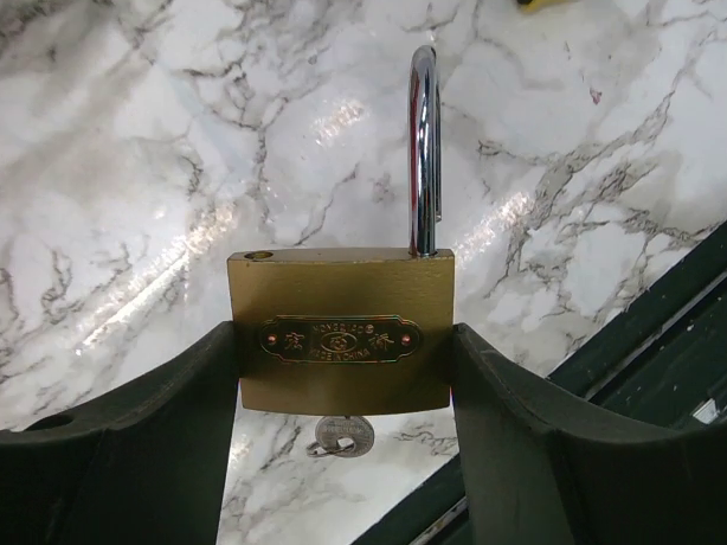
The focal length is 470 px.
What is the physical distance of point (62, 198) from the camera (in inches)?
8.71

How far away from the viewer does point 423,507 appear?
26.2 cm

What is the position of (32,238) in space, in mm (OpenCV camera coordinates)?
(-158, -16, 221)

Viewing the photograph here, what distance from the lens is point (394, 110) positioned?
0.785ft

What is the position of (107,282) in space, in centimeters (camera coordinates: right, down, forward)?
(-12.6, 0.5, 22.7)

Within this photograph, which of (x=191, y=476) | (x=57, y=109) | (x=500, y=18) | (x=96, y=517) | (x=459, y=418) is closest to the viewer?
(x=96, y=517)

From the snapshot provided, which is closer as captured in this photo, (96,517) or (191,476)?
(96,517)

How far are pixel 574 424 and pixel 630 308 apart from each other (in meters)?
0.237

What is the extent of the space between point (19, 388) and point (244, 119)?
0.564ft

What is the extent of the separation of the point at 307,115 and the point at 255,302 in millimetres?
131

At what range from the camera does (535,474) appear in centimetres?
7.0

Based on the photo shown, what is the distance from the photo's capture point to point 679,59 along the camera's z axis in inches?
10.17

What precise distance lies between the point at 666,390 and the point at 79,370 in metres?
0.329

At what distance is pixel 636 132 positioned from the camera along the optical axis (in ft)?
0.849

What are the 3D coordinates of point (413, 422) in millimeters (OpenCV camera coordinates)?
(28, 83, 256)

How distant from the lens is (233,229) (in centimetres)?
23.3

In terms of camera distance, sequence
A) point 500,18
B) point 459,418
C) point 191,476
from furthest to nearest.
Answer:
1. point 500,18
2. point 459,418
3. point 191,476

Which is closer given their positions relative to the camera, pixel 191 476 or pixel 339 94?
pixel 191 476

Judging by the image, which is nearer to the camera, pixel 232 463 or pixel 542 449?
pixel 542 449

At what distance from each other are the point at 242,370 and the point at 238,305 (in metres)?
0.022

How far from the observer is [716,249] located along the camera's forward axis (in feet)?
0.898

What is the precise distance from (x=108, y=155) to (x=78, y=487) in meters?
0.201

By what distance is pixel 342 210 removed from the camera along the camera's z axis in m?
0.240
